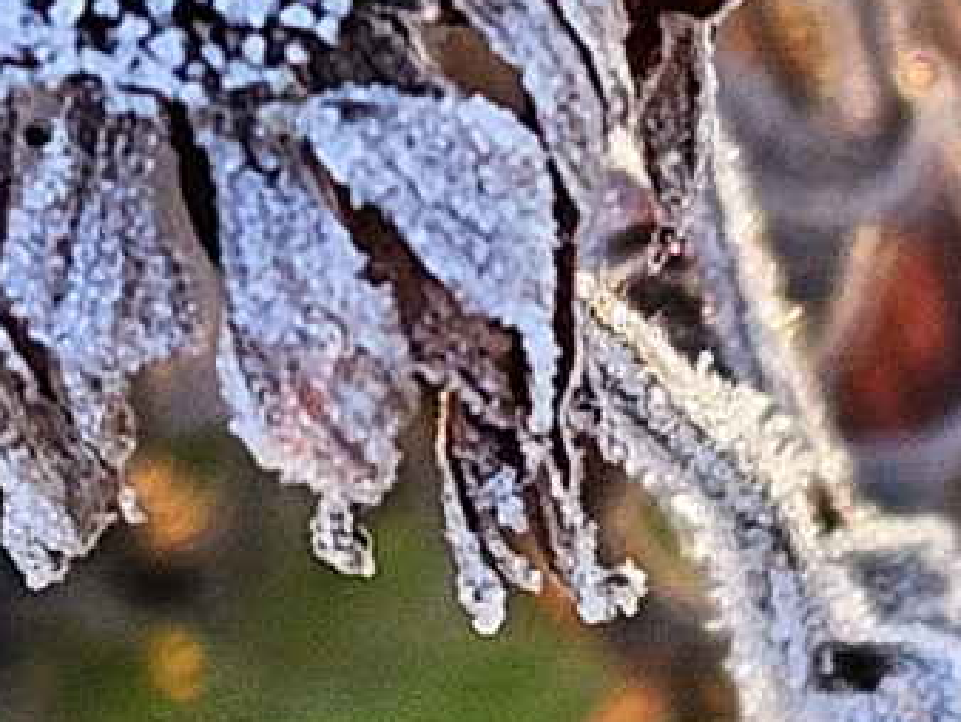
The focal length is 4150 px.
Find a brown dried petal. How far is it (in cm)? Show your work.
Position in the image: (302, 322)
Edges: (245, 126), (356, 504)
Size in pixels = sqrt((356 - 245)^2 + (504 - 126)^2) = 394 px
Real size: about 1.2 cm
Distance from the camera = focal length * real size / size in pixels = 4150 * 1.2 / 394 = 12.6 cm
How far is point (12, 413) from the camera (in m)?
0.132
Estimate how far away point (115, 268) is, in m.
0.130
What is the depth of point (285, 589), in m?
0.230
